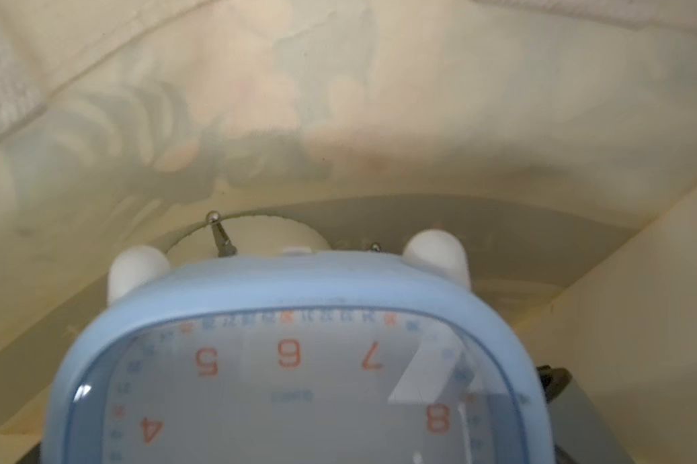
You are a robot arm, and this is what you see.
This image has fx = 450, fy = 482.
Prompt: need the TCP aimed at the canvas bag @ (595, 43), camera frame up or down?
Response: up

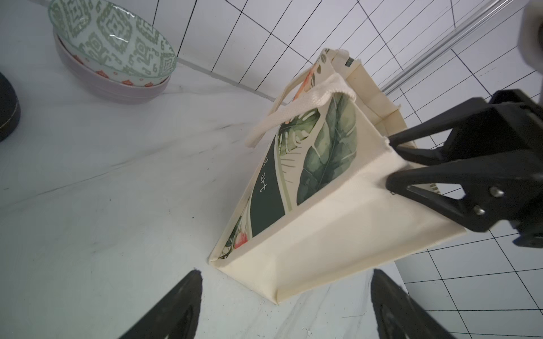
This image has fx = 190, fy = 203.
Prompt: need the TCP aimed at the patterned bowl @ (112, 41), camera frame up or down?
Response: up

